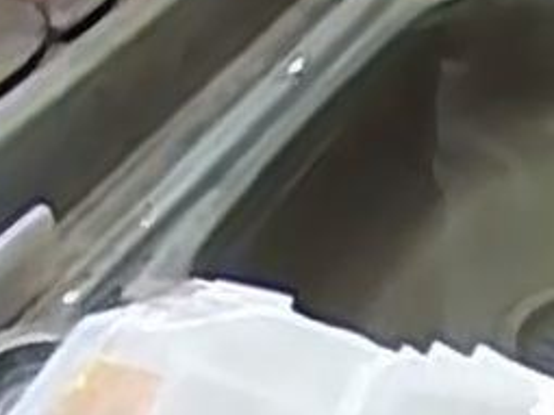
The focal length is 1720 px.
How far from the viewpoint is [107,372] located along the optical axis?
64.1 cm

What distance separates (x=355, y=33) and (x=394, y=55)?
27 millimetres

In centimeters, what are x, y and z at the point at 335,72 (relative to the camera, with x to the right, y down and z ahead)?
(3.0, -7.0, 89.6)

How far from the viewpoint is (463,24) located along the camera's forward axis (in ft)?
3.13

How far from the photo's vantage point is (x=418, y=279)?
1.05 m

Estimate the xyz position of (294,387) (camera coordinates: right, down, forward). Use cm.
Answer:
(0.6, 6.4, 61.9)

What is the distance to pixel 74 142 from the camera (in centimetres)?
83.2

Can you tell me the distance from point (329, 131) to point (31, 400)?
1.083 feet

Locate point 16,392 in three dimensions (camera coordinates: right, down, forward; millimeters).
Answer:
(-96, 69, 636)

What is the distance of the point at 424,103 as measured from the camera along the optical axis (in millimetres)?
956

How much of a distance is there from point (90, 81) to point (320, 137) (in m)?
0.14

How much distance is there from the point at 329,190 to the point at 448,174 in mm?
78

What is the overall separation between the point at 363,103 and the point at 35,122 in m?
0.20

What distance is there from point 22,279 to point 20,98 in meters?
0.11

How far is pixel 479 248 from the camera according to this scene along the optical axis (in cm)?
103.0

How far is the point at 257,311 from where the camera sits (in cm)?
65.7

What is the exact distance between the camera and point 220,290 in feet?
2.21

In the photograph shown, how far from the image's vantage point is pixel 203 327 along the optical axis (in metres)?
0.66
